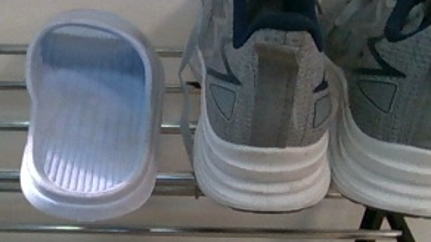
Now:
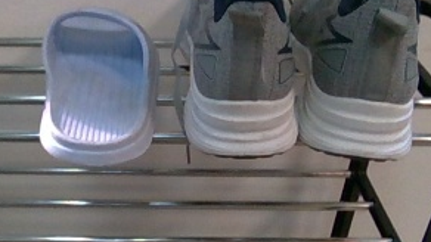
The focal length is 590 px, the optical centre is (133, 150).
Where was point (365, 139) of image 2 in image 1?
[415, 193]
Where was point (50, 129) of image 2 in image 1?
[32, 174]
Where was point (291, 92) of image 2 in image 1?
[325, 134]
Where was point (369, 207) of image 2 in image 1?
[397, 237]
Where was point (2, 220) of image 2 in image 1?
out of view
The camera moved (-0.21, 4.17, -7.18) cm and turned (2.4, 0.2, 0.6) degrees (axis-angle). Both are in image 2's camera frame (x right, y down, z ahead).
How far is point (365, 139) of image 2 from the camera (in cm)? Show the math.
In image 1: (415, 193)
Lens distortion: small
With the camera's turn undone = (415, 193) rotated by (-2.4, -0.2, -0.6) degrees = (414, 215)
Parallax in y = 215 - 139 = 76 px
Pixels from centre = 215 - 150 = 65 px
Depth = (focal length * move down - pixels from centre * move ahead) / parallax = (590 * 4.17 - 65 * (-7.18)) / 76 = (2460.3 - (-466.7)) / 76 = 2927 / 76 = 38.5 cm
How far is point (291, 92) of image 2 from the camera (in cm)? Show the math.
In image 1: (325, 134)
Lens distortion: small
With the camera's turn undone = (325, 134) rotated by (-2.4, -0.2, -0.6) degrees = (323, 157)
Parallax in y = 157 - 92 = 65 px
Pixels from centre = 157 - 150 = 7 px
Depth = (focal length * move down - pixels from centre * move ahead) / parallax = (590 * 4.17 - 7 * (-7.18)) / 65 = (2460.3 - (-50.26)) / 65 = 2510.56 / 65 = 38.6 cm
